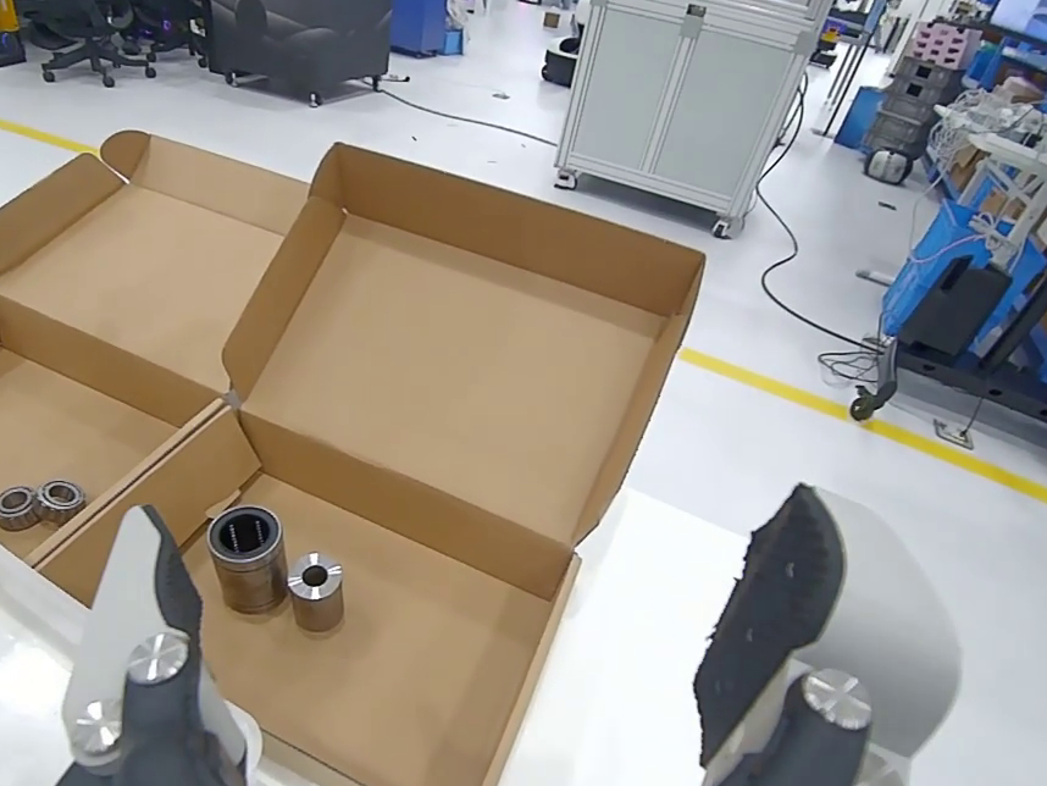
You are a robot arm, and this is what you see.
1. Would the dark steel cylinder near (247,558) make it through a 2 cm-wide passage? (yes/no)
No.
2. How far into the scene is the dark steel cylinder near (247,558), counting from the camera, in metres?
~0.395 m.
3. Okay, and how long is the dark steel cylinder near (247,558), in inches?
~3.3 in.
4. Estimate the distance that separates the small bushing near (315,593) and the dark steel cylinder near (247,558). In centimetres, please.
~5.2 cm.
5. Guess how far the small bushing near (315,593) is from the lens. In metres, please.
~0.408 m.
